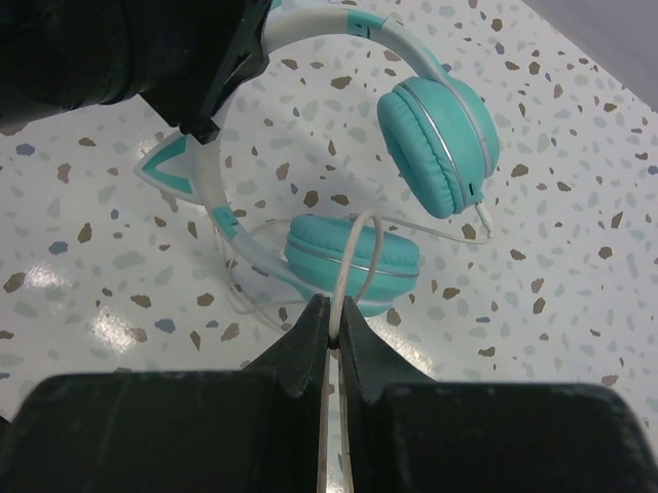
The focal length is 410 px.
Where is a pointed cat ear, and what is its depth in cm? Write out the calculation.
Pixel: (166, 168)
Edge pixels: (141, 178), (193, 167)
Span in the image = √((193 - 141)² + (178 - 167)²) = 53 px
Physical span ≈ 3.6 cm
Depth = focal length × physical span / span in the image = 410 × 3.6 / 53 = 27.8 cm
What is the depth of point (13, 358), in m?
0.349
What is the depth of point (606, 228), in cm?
47.8
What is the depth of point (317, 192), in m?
0.422
